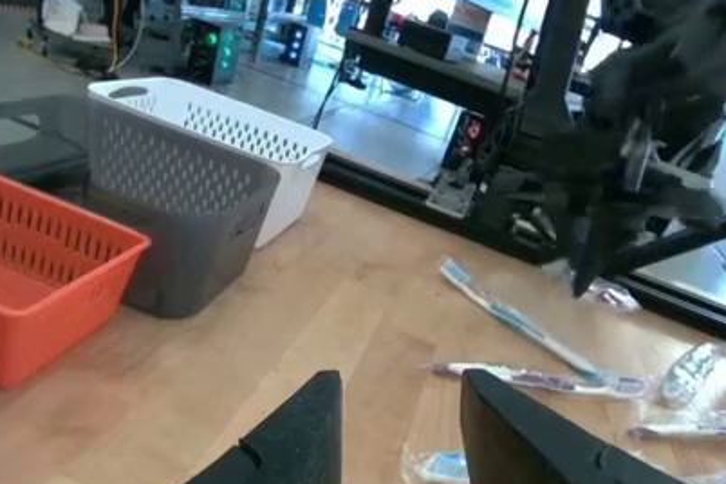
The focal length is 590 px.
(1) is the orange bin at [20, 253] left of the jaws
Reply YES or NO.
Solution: YES
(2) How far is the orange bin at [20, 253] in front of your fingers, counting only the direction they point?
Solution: 10.0 in
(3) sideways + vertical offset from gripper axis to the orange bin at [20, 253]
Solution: 8.5 in left, 2.0 in down
